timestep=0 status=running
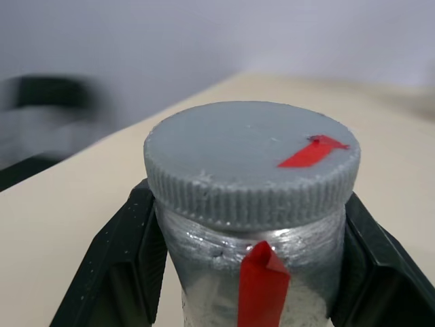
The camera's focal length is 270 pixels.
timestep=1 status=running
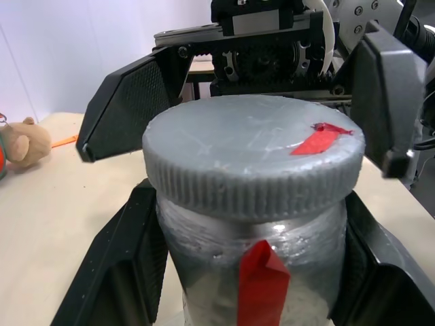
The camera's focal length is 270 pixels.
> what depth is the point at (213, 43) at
11.4 cm
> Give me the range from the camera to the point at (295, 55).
11.5 cm
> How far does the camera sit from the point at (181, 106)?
7.5 cm
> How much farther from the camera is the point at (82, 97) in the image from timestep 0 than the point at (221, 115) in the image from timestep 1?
80.4 cm
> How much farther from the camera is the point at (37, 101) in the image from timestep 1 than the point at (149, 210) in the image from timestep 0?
56.4 cm
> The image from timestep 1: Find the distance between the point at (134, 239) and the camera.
6.3 cm
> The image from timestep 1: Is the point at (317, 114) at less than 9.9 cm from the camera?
yes
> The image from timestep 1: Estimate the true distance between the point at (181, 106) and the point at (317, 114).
3.6 cm
